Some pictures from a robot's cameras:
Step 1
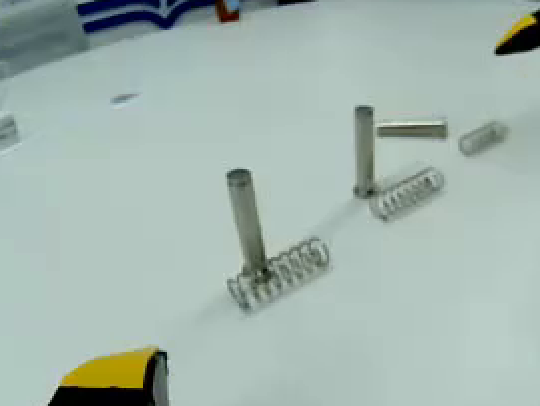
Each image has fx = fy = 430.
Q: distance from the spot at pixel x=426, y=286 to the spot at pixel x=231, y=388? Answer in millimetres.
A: 102 mm
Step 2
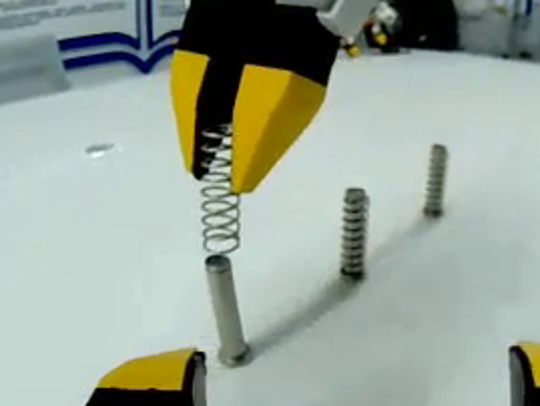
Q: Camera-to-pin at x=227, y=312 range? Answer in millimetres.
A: 182 mm
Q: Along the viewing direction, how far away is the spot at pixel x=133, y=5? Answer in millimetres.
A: 2037 mm
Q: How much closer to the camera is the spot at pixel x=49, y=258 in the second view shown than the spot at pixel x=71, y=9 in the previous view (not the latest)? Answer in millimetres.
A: 737 mm
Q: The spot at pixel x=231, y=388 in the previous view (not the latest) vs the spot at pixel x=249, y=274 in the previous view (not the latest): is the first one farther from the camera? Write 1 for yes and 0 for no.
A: 0
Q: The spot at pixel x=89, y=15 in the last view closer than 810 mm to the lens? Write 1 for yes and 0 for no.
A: 0
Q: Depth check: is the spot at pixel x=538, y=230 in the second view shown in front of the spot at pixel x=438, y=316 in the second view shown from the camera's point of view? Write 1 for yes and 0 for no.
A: 0
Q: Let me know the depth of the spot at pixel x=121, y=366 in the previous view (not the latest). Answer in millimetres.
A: 97 mm
